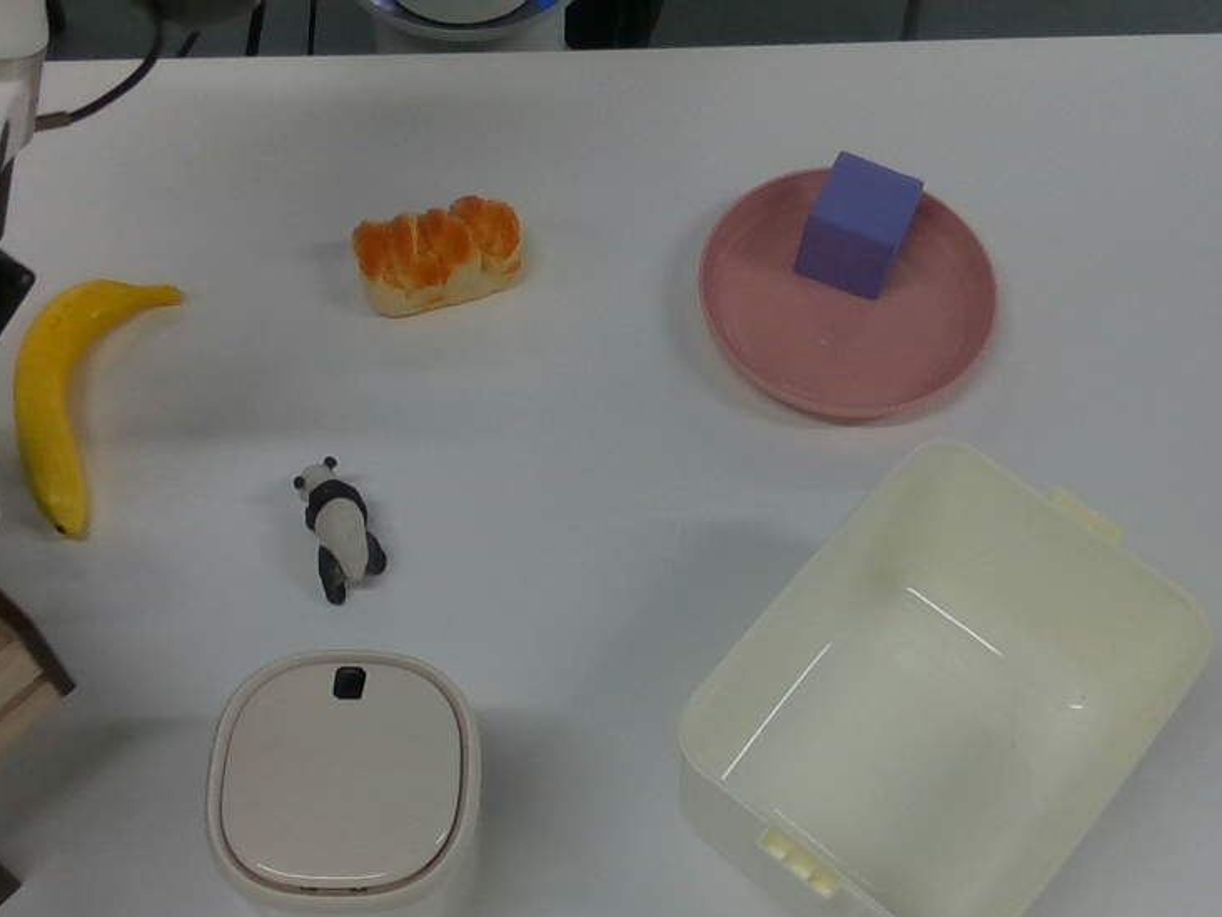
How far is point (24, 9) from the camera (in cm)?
63.3
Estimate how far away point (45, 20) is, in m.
0.652
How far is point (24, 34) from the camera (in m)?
0.638
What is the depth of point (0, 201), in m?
0.693
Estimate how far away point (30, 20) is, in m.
0.638
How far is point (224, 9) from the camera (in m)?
0.715
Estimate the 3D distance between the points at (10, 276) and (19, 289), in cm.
1.0
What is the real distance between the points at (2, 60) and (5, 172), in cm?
6.3
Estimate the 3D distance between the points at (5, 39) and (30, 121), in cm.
4.9
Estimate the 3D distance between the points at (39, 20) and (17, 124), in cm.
4.5
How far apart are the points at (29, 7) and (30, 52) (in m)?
0.019
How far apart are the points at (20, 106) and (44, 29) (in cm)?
3.7
